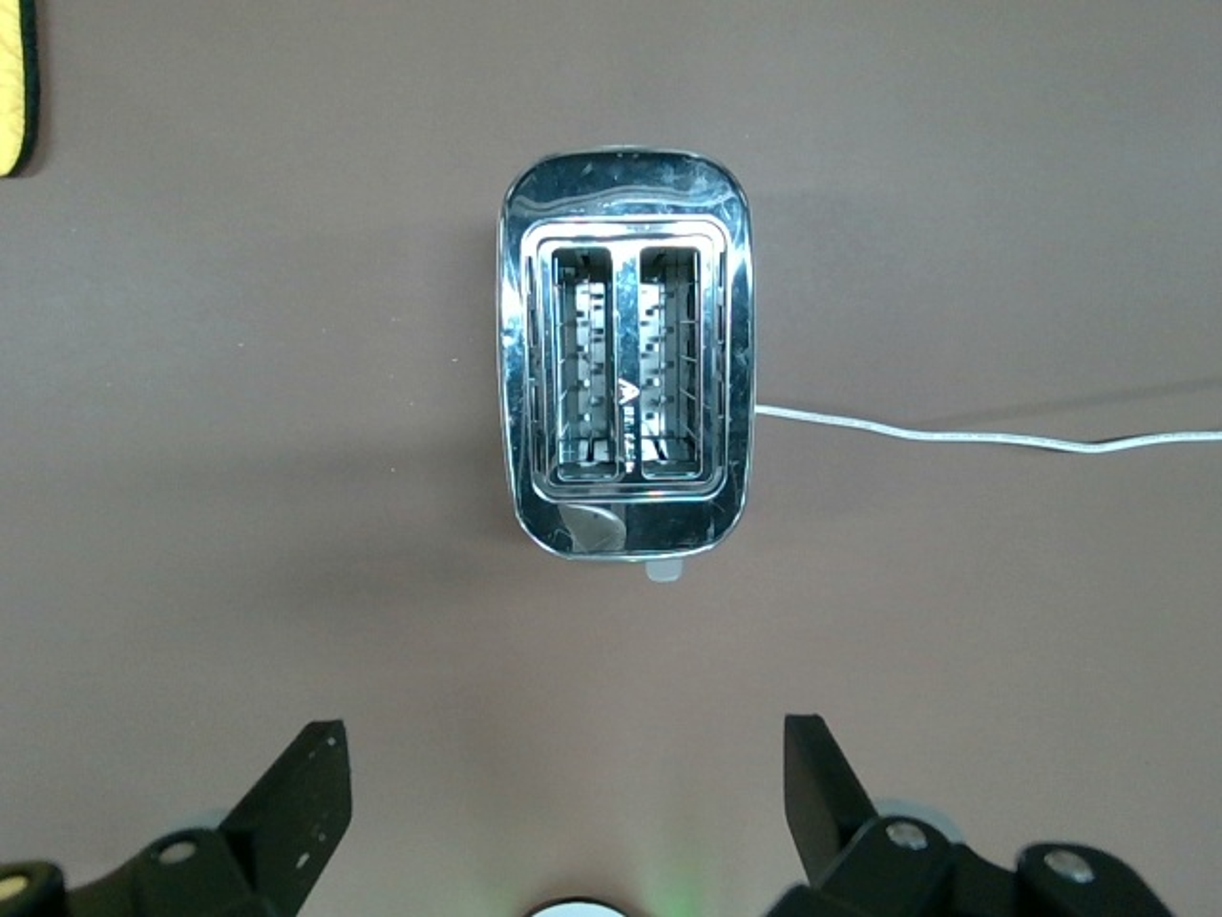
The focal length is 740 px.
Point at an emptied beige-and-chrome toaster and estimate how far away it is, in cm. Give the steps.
Position in the image: (629, 354)
Opposite edges: (626, 149), (626, 558)
Apparent size = 558 - 149 = 409 px
Real size ~ 24.6 cm
Distance from the camera = focal length * real size / apparent size = 740 * 24.6 / 409 = 44.5 cm
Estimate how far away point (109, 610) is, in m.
0.658
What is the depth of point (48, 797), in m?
0.692
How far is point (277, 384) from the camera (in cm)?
62.2
